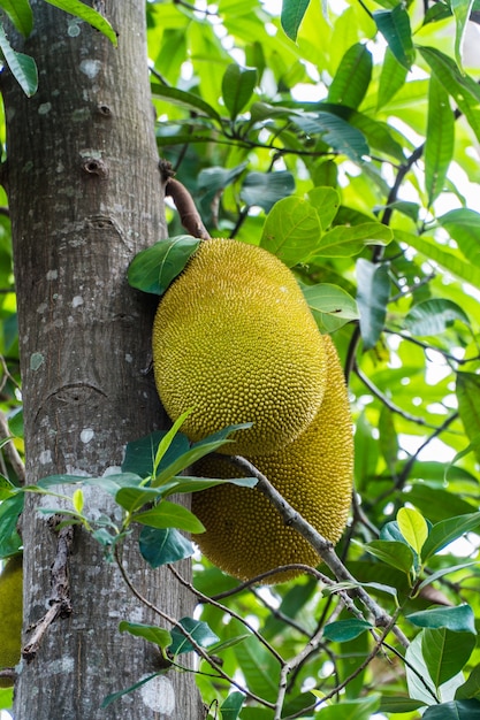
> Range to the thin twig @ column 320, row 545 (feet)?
5.8 feet
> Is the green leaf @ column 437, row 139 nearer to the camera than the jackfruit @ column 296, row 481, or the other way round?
the jackfruit
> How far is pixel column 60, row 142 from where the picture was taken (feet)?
6.5 feet
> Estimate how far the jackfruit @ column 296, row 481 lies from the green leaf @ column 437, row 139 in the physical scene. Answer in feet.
2.8 feet
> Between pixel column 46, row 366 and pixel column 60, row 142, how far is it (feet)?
1.2 feet
